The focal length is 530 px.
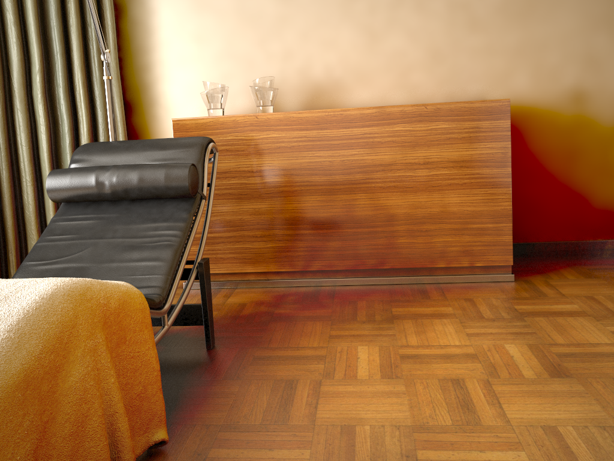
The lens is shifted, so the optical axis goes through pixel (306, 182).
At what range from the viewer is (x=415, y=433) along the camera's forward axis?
4.52 feet

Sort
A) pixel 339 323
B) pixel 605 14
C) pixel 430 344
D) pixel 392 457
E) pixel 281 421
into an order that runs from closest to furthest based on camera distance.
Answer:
pixel 392 457, pixel 281 421, pixel 430 344, pixel 339 323, pixel 605 14

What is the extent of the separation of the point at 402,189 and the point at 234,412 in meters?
1.43

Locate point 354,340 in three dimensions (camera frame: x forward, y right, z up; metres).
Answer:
(2.00, 0.18, -0.60)

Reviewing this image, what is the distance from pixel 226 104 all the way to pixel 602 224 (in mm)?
2249

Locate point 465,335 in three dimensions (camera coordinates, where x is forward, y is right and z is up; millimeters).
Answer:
(1991, 596, -575)

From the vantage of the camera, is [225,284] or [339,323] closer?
[339,323]

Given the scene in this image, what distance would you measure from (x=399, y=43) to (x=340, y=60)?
34 cm

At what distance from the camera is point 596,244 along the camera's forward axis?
2977 millimetres

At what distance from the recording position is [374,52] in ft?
9.83

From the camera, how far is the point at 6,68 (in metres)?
2.69

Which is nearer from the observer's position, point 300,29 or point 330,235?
point 330,235

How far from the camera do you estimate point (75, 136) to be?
2.87 metres

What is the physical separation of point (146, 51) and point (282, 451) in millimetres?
2468

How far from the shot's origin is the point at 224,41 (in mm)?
3075

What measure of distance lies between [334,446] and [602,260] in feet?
7.28

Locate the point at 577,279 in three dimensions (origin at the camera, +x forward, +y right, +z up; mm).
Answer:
(2604, 1328, -475)

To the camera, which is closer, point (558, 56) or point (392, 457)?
point (392, 457)

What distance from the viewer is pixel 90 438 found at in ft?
3.50

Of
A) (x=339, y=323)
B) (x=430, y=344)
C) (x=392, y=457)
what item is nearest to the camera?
(x=392, y=457)

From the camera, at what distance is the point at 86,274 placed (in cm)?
175

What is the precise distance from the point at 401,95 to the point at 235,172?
1050 millimetres

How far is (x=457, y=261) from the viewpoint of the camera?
2632 mm
